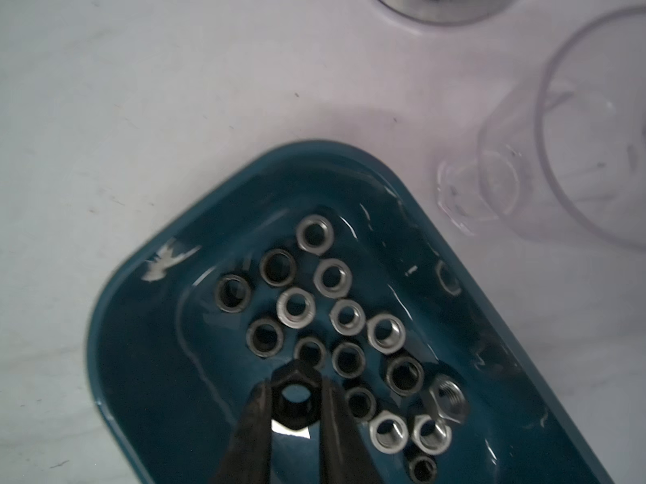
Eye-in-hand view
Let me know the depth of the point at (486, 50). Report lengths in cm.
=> I'd say 19.8 cm.
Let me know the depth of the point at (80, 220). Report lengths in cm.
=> I'd say 17.1 cm.
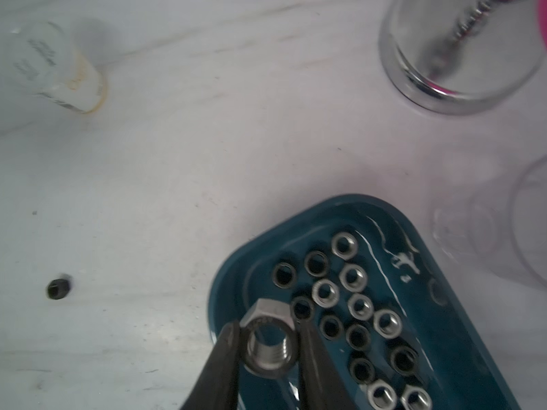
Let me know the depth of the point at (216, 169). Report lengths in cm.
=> I'd say 24.7 cm.
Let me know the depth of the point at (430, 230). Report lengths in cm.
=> I'd say 21.9 cm.
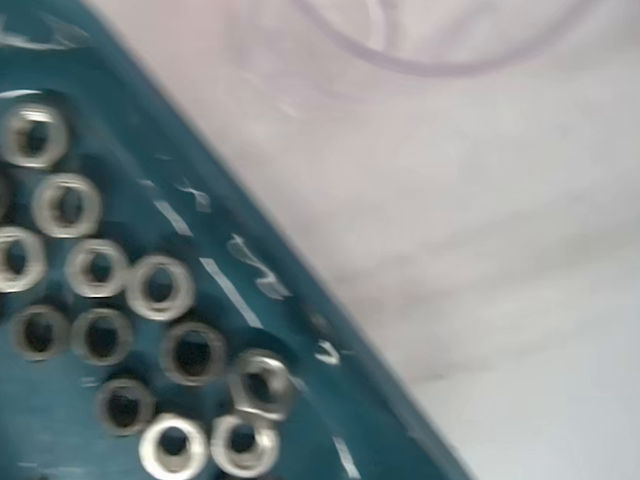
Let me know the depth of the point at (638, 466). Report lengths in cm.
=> I'd say 24.0 cm.
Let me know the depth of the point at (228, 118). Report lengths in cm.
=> I'd say 19.4 cm.
